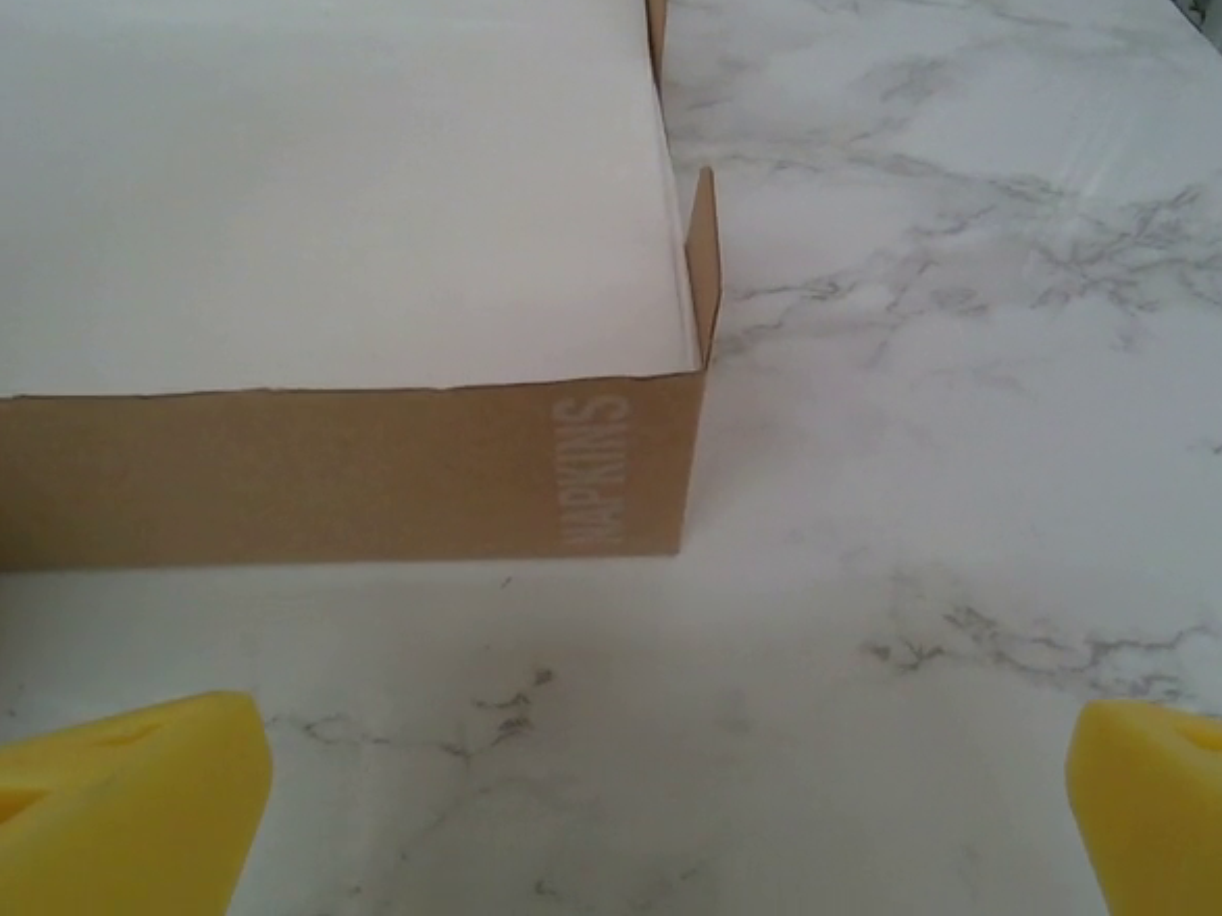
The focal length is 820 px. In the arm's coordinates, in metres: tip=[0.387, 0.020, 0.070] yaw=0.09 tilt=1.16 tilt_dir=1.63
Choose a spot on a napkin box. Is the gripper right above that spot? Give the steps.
Napkin box: pixel (417, 467)
Going straight down, the gripper lands at: (646, 858)
Offset right in the image ≈ -0.042 m
Offset up in the image ≈ 0.051 m
Image right, in the arm's axes = (cos(yaw), sin(yaw)) = (cos(0.09), sin(0.09)) = (0.996, 0.090)
Image up, in the arm's axes = (-sin(yaw), cos(yaw)) = (-0.090, 0.996)
Move = offset right × image right + offset up × image up = -0.042 × (0.996, 0.090) + 0.051 × (-0.090, 0.996) = (-0.046, 0.047) m
New position = tip + move = (0.387, 0.020) + (-0.046, 0.047) = (0.341, 0.067) m
Length of the move = √((-0.046)² + 0.047²) = 0.066 m
Lined up (within 0.02 m)? 0.066 ≥ 0.02, so no
